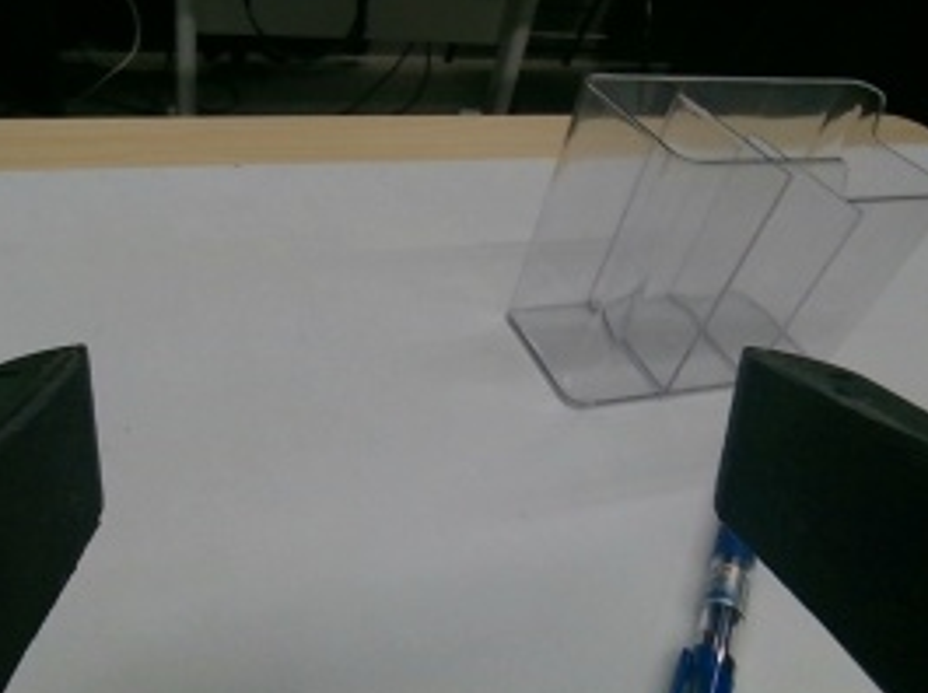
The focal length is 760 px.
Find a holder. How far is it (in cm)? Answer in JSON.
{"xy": [726, 243], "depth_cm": 26.5}
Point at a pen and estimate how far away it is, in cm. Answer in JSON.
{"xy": [702, 684], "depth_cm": 19.7}
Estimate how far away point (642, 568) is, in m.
0.23
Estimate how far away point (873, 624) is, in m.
0.08
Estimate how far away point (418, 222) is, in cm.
36.4
